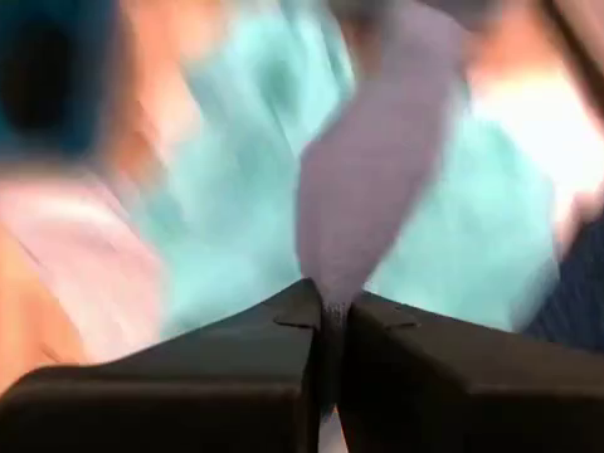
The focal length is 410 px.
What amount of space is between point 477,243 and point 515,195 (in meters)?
0.05

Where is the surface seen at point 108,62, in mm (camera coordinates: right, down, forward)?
(-233, -198, 478)

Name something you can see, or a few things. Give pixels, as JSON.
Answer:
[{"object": "grey cloth", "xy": [375, 176]}]

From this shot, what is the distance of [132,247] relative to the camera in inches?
16.19

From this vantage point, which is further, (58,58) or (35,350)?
(58,58)

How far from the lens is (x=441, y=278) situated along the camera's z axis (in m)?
0.35

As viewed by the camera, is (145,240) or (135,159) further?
(135,159)

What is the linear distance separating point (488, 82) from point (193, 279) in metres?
0.40

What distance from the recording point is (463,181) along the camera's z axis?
361mm

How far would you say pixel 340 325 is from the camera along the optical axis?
0.09 meters

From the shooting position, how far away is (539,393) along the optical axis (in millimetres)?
41

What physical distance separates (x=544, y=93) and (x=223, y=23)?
0.40m

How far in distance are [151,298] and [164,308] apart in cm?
2.2

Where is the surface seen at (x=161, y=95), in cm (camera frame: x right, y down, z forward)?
(-17.4, -16.3, 49.7)

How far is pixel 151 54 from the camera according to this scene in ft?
1.69

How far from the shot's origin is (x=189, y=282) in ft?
1.22

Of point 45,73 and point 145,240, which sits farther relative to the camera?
point 45,73

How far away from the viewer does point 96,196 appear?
1.491 feet
